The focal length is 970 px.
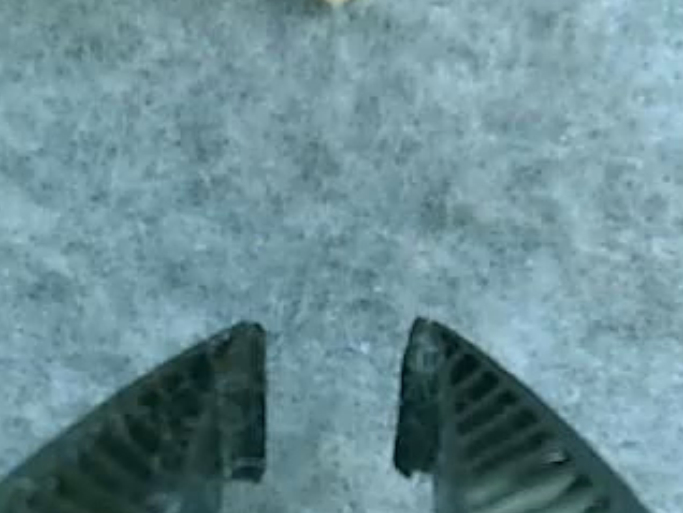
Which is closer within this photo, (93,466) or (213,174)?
(93,466)

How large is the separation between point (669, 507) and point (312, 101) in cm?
7.7

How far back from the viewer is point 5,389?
5.34 inches

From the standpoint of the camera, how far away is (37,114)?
0.138 metres

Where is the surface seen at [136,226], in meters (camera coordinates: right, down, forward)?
(-0.029, -0.004, 0.138)

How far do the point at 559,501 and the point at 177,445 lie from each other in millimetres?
39

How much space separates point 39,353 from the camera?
0.447 feet

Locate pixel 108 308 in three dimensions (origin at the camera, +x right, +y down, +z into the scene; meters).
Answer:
(-0.033, 0.007, 0.137)

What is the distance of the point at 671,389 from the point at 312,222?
0.186 ft

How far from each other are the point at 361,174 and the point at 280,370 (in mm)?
30

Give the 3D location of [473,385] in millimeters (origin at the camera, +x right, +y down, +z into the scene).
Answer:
(16, 15, 117)

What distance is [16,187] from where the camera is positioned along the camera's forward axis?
0.137 metres

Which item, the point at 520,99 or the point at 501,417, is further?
the point at 520,99

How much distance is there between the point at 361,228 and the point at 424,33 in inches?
1.22

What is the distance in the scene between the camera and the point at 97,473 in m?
0.095

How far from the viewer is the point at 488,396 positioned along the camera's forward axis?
0.115 meters

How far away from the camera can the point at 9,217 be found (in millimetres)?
137

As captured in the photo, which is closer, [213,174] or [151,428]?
[151,428]

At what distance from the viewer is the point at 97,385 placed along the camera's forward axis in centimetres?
13.7

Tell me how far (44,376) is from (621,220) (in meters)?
0.085

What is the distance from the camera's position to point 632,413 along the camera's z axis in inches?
5.58
